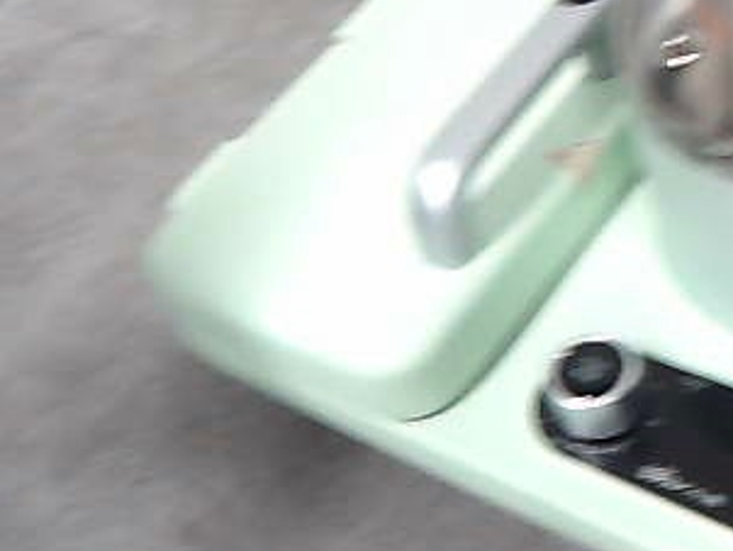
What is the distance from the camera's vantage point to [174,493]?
1.651 ft

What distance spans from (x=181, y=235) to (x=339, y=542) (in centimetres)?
14.7

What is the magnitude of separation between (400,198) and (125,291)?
0.225m

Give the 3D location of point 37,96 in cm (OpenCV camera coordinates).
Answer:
(-22.0, -11.9, 79.2)

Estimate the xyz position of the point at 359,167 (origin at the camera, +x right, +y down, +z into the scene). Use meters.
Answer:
(-0.003, -0.045, 0.472)

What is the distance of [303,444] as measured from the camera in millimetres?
495

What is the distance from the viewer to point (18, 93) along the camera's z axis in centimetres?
80.4

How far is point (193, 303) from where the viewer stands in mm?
463

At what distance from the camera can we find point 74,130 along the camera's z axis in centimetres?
74.5

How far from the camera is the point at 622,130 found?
17.36 inches

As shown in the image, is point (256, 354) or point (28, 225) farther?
point (28, 225)

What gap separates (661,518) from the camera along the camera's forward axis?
347mm

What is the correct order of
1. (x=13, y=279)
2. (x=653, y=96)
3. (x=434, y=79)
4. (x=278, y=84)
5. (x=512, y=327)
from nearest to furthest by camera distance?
(x=653, y=96)
(x=512, y=327)
(x=434, y=79)
(x=13, y=279)
(x=278, y=84)

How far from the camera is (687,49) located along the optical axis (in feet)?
1.240

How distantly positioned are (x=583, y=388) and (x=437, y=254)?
0.076m

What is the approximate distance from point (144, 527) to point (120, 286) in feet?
0.550

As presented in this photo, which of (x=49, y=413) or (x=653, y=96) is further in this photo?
(x=49, y=413)

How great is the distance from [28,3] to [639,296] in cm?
63.5

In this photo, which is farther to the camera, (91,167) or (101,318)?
(91,167)

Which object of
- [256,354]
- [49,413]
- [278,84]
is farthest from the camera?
[278,84]

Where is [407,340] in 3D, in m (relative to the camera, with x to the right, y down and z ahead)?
(0.015, 0.023, 0.398)

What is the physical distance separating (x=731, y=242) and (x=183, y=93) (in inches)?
18.09

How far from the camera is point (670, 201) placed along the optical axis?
0.368 metres
